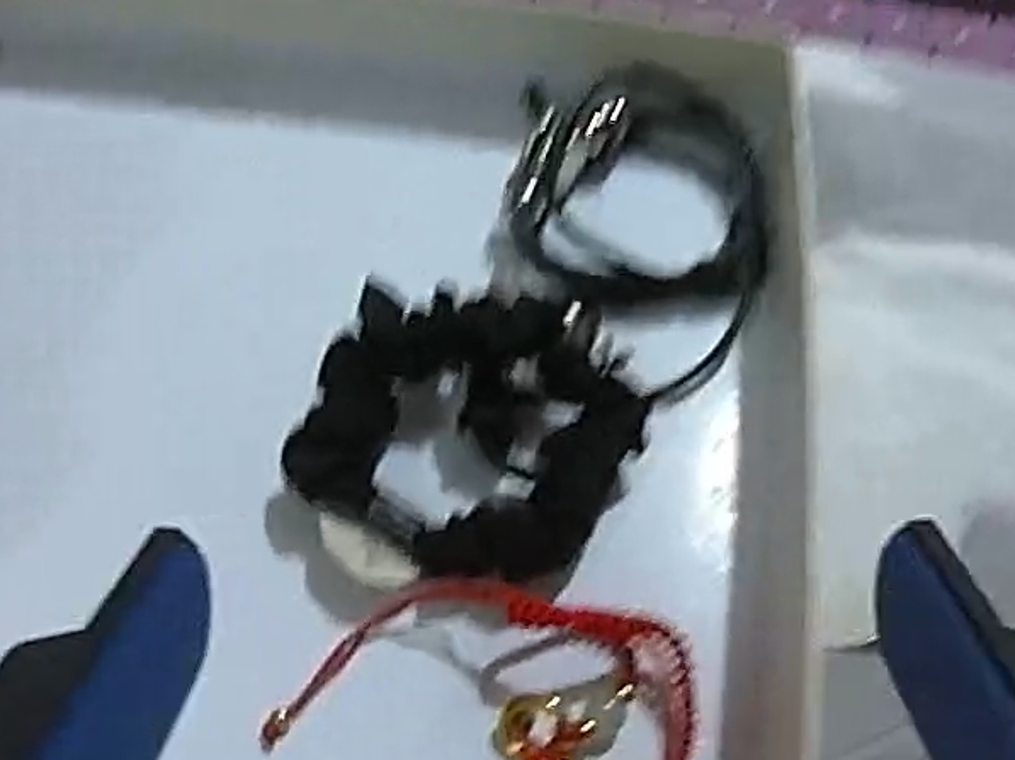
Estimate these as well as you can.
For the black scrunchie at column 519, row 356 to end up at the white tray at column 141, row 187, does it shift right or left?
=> left
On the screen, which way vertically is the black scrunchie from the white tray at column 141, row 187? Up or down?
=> down
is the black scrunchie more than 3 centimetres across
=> Yes
